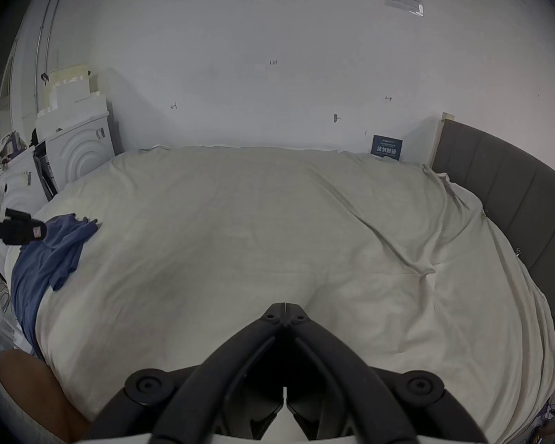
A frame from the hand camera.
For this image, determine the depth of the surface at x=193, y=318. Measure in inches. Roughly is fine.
Roughly 10 inches.
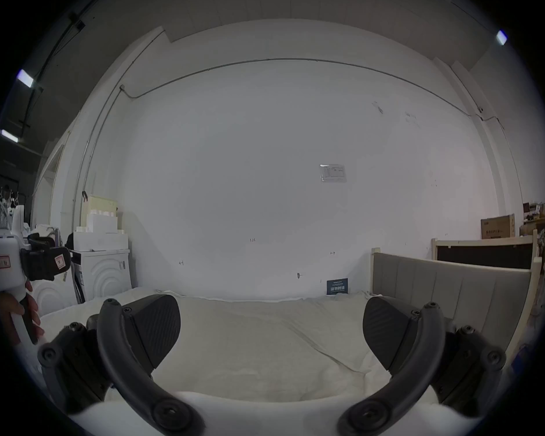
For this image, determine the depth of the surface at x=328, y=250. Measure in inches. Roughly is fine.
Roughly 47 inches.
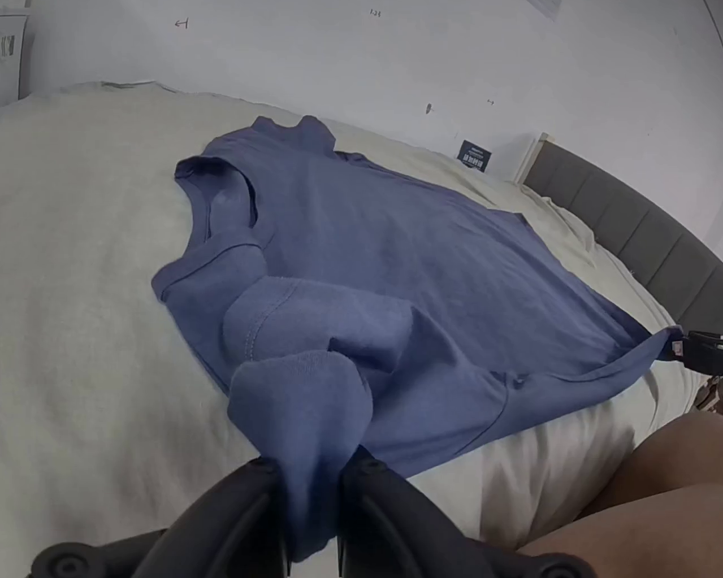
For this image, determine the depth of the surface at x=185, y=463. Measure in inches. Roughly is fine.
Roughly 4 inches.
